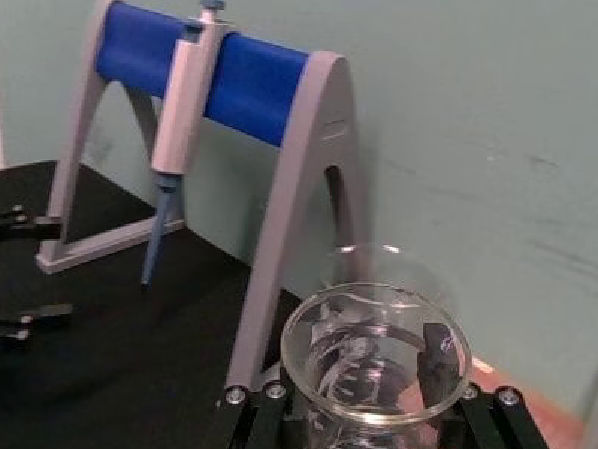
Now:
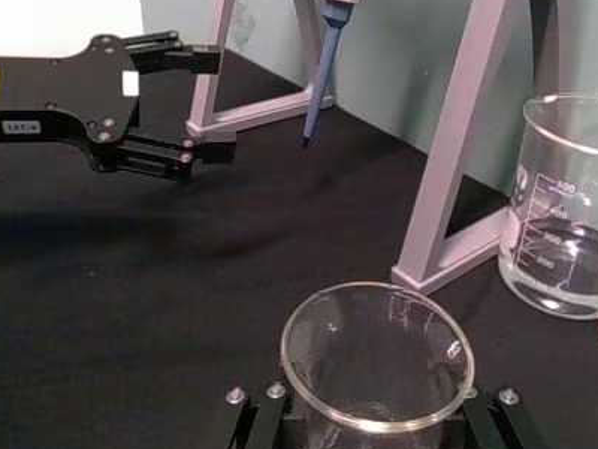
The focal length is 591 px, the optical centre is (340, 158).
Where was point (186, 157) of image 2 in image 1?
[23, 334]
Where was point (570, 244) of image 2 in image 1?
hidden
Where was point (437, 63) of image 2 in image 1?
hidden
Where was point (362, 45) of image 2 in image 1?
[207, 174]
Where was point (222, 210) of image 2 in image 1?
[66, 351]
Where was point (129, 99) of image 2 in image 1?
out of view
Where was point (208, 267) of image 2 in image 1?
[49, 414]
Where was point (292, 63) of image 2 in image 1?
[145, 186]
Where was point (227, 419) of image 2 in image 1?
on the gripper
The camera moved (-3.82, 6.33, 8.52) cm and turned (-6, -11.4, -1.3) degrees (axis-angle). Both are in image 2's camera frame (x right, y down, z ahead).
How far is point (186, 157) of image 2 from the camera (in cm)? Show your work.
Same point in image 1: (23, 334)
Lens distortion: small
Without the rotation = (23, 334) rotated by (6, 11.4, 1.3) degrees = (164, 252)
Parallax in y = 252 - 157 = 95 px
Pixels from centre = 252 - 158 = 94 px
Depth = (focal length × move down - pixels from centre × move ahead) / parallax = (591 × 6.33 - 94 × 8.52) / 95 = (3741.03 - 800.88) / 95 = 2940.15 / 95 = 30.9 cm
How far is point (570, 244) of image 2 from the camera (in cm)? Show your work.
Same point in image 1: hidden, so can't triangulate
Estimated depth ≈ 34.4 cm
